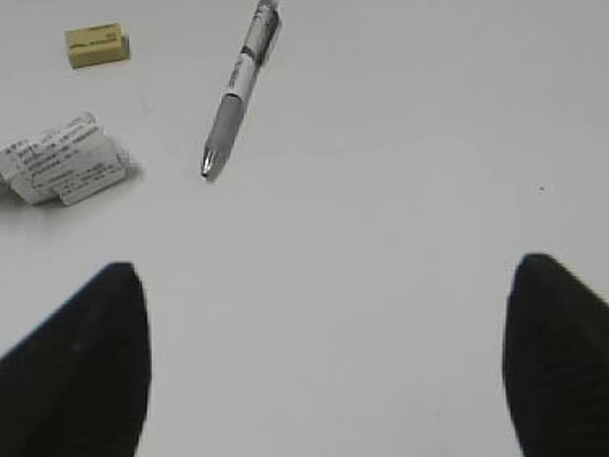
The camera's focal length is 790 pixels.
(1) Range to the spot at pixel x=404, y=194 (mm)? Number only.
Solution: 410
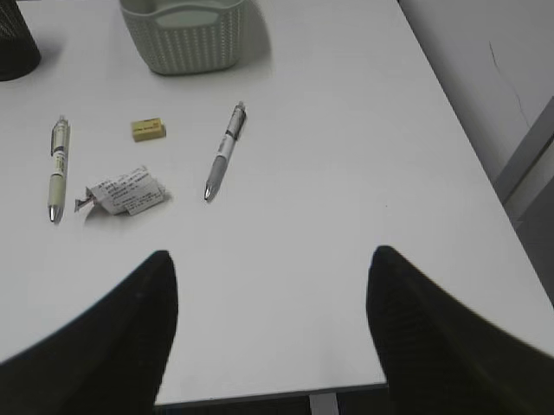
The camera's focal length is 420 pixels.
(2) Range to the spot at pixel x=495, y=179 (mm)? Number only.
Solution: 467
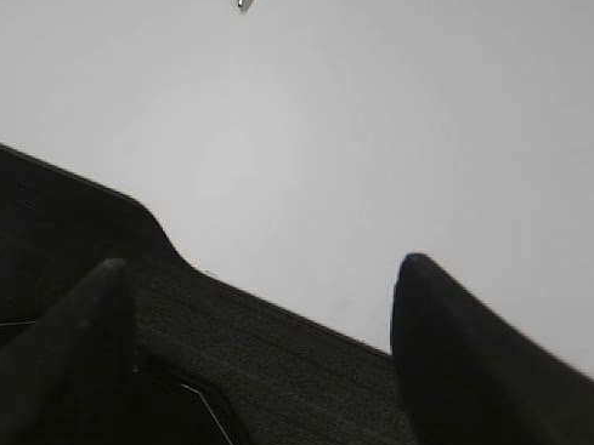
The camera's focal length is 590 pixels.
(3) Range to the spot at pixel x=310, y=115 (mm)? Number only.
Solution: 352
